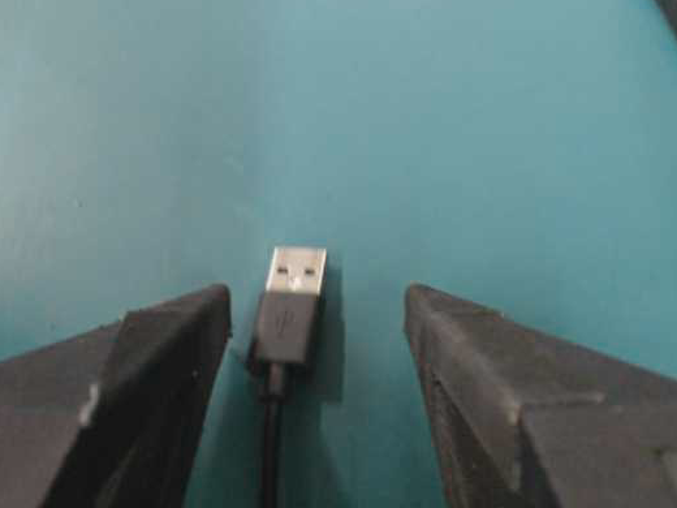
Is the point at (x=168, y=149) less than 0.09 m away from where the picture was taken?
a. No
b. Yes
Answer: a
Give me the range from the camera to the point at (x=461, y=119).
a. 0.206 m
b. 0.103 m
Answer: a
For this image, is the point at (x=548, y=104) less than 0.085 m away from the camera?
a. Yes
b. No
Answer: b
In this picture, how far from the camera is the point at (x=387, y=232)?
a. 0.080 m
b. 0.188 m
c. 0.122 m
Answer: b
is the point at (x=590, y=50) more distant from the lens than the point at (x=404, y=272)
a. No
b. Yes
Answer: b
